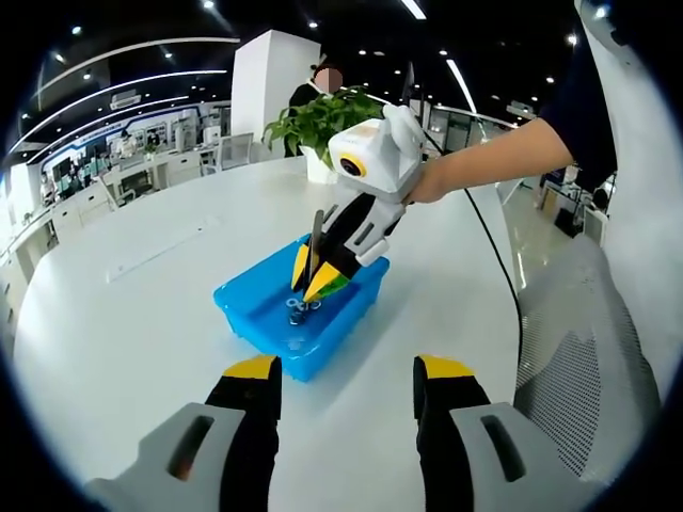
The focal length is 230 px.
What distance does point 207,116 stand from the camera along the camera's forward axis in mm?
4158

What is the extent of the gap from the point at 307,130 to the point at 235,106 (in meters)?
3.362

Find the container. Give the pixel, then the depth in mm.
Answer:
(251, 309), 239 mm

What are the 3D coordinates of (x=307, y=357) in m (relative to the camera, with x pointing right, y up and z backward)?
(-0.029, -0.076, -0.156)

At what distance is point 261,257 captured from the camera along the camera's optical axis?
343mm

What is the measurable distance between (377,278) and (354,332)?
0.064m

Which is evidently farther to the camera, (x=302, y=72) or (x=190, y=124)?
(x=302, y=72)

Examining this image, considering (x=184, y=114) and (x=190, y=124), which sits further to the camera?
(x=184, y=114)

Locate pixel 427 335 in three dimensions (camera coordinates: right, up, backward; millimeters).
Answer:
(93, -90, -235)

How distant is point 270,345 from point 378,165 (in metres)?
0.163

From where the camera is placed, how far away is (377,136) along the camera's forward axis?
162mm

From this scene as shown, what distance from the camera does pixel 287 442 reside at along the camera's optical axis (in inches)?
5.10

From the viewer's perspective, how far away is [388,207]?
20.5cm

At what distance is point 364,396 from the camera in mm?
173

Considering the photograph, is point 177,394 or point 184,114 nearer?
point 177,394

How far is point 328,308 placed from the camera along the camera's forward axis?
10.30 inches

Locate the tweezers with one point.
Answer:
(316,229)

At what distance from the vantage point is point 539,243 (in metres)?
2.418

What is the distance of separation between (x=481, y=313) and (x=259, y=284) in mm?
292
